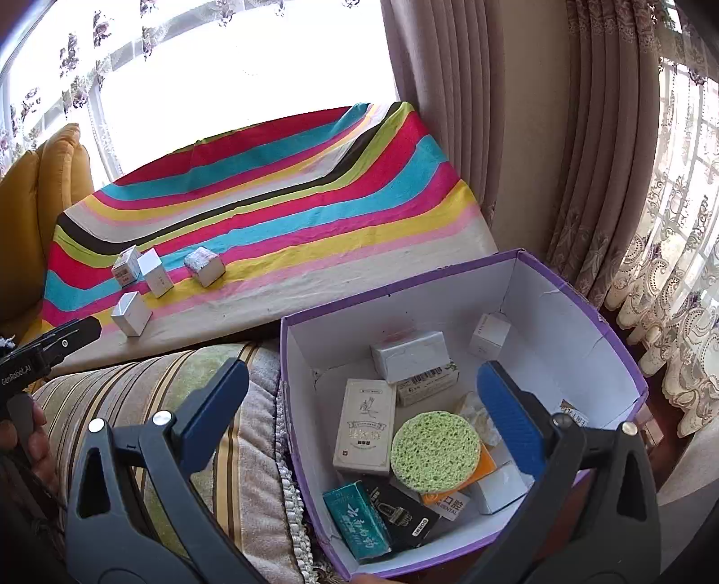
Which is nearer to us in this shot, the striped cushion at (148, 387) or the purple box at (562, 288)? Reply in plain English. When the striped cushion at (148, 387) and the purple box at (562, 288) are compared by distance to the camera, the closer is the striped cushion.
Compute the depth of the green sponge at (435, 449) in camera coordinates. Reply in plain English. The distance from the camera to the green sponge at (435, 449) is 195 millimeters.
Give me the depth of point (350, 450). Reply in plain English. The photo places point (350, 450) at a depth of 210 millimeters.
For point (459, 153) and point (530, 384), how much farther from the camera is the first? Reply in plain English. Point (459, 153) is more remote from the camera than point (530, 384) by 270 millimeters.
